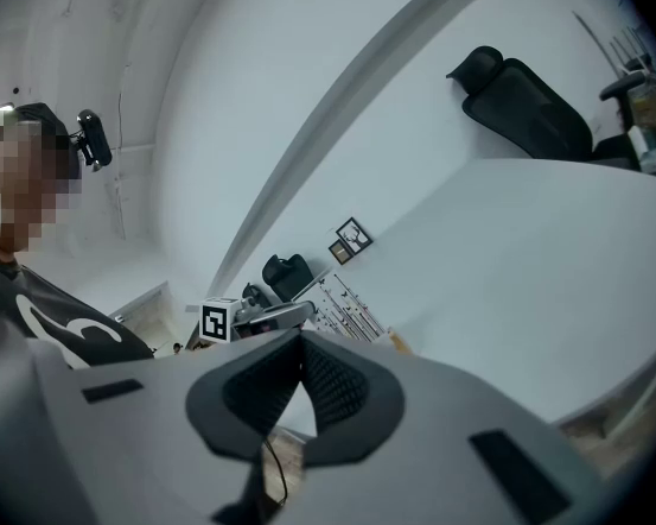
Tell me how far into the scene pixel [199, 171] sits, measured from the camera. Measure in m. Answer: 1.131 m
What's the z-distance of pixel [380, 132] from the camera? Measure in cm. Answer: 76.1 cm
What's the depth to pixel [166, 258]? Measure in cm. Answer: 220.9 cm
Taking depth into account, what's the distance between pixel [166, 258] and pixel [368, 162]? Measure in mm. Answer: 3115 mm
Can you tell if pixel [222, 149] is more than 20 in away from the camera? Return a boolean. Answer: True
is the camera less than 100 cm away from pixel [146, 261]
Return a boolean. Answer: False
